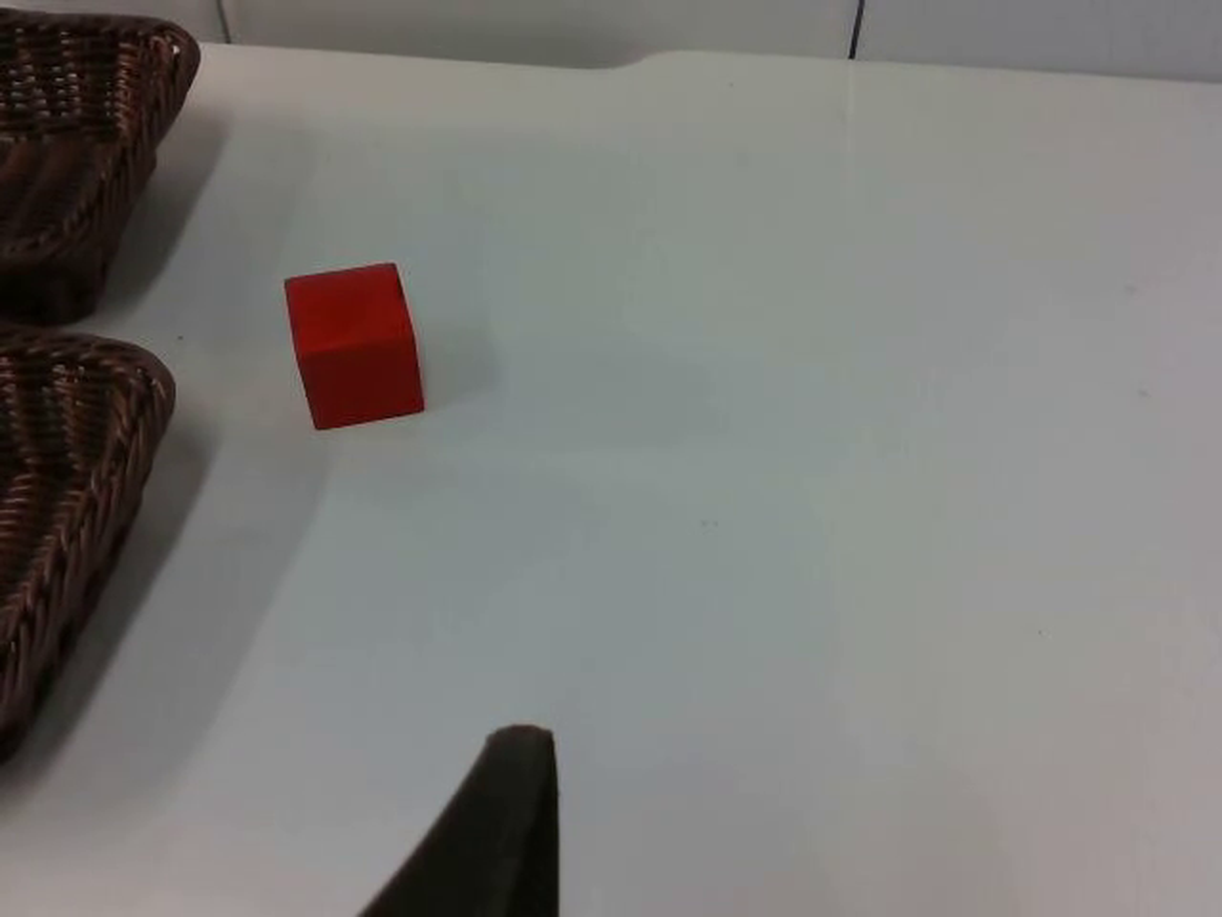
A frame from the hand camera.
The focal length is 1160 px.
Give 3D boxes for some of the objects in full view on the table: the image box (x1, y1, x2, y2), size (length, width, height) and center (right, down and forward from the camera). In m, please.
1. red cube: [284, 264, 424, 430], [0.049, 0.047, 0.047], [-0.111, -0.047, 0.516] m

